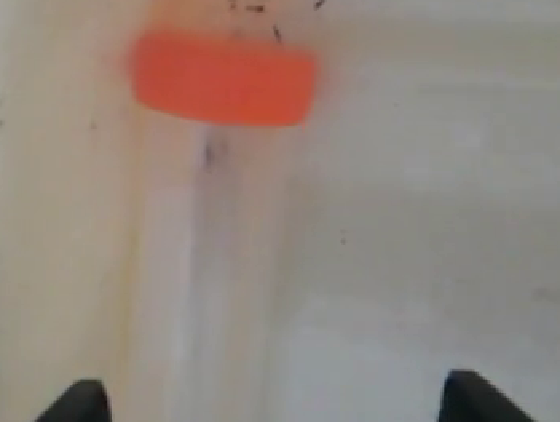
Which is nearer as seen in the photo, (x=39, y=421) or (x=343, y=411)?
(x=39, y=421)

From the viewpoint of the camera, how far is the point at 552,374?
15.7 centimetres

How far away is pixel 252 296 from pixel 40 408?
5.0 cm

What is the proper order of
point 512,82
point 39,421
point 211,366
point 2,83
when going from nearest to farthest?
point 39,421 < point 2,83 < point 512,82 < point 211,366

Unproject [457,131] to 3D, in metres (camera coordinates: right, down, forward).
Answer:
(0.035, -0.015, 0.155)

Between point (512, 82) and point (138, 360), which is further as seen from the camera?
point (138, 360)

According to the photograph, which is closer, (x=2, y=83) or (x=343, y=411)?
(x=2, y=83)

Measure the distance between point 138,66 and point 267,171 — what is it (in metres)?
0.035

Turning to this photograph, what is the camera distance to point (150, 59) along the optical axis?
151mm

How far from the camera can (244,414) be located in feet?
0.590

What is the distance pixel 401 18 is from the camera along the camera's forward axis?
0.154m

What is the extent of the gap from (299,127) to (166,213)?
3.5 cm

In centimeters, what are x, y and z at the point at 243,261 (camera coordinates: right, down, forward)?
(-0.8, 1.1, 17.3)

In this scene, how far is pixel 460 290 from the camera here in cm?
16.0

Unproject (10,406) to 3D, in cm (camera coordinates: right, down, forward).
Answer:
(-5.0, 3.6, 14.5)

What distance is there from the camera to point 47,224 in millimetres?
144

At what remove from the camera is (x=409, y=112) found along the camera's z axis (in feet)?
0.515

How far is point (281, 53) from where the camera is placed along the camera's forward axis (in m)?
0.152

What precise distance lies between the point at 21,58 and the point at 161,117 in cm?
4.4

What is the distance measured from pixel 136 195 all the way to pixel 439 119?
0.215ft

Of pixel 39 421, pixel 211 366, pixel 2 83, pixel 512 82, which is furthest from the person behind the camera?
pixel 211 366

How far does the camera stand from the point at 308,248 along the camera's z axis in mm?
168

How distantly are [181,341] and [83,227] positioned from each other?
0.039 m
